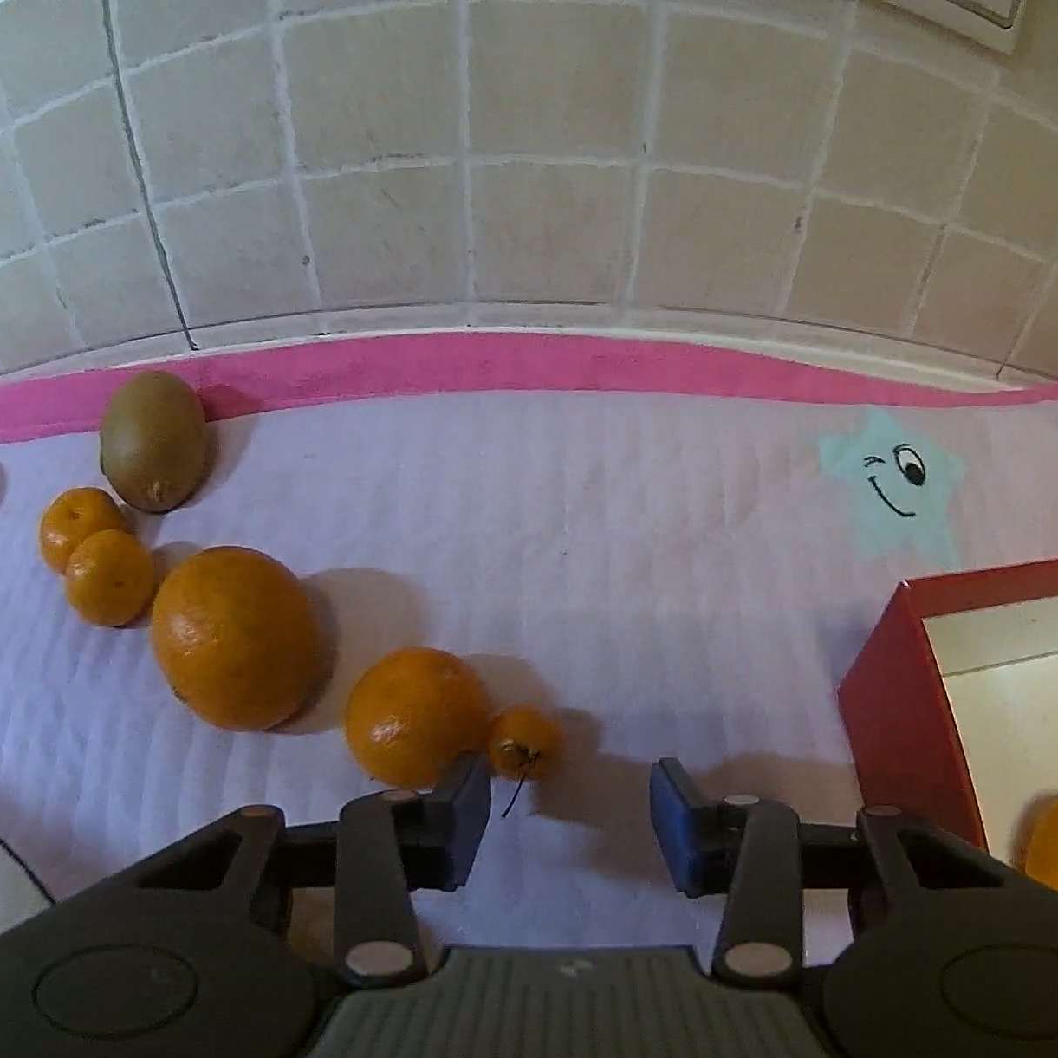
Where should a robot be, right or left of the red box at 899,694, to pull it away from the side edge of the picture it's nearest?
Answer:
left
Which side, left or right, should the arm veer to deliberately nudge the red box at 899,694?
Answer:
right
